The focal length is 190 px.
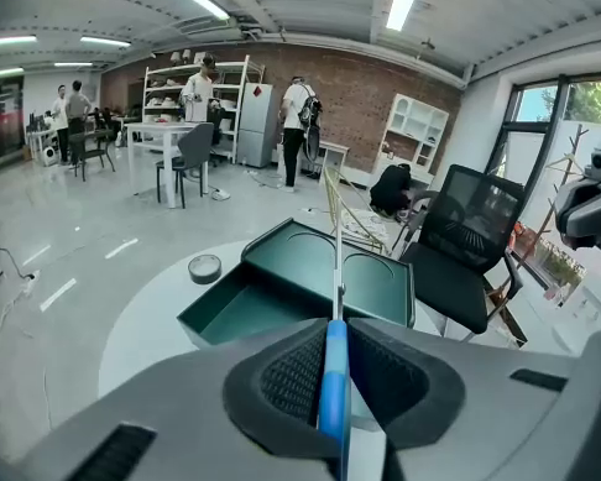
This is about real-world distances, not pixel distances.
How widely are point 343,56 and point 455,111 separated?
3.600m

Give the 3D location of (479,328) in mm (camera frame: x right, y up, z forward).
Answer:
(996, -541, 719)

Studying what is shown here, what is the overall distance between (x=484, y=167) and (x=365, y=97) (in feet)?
11.925

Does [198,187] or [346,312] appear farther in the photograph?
[198,187]

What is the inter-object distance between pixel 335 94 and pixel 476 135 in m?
3.888

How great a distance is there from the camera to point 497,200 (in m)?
0.959

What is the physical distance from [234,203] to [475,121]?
5628mm

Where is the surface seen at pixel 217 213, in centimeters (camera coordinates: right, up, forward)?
(-125.7, 39.3, 273.5)

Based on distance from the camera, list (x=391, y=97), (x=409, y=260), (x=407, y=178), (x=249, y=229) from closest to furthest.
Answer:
(x=409, y=260) → (x=249, y=229) → (x=407, y=178) → (x=391, y=97)

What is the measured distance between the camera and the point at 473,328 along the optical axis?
747 mm

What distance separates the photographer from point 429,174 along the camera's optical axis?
3928 millimetres

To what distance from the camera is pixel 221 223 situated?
100.34 inches

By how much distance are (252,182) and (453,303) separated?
4118 mm

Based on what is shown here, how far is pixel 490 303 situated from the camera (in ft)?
5.749

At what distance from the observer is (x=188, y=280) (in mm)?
433

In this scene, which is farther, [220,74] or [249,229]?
[220,74]

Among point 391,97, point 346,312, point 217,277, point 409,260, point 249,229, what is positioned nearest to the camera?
point 346,312

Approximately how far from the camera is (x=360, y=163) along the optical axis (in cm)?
514.9

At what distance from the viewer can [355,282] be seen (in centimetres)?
36.5

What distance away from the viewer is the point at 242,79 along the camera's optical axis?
3838 millimetres

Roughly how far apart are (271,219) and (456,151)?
194.86 inches

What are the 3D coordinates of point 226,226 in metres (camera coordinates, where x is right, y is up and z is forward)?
(-0.998, 0.176, 2.499)

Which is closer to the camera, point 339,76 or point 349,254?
point 349,254
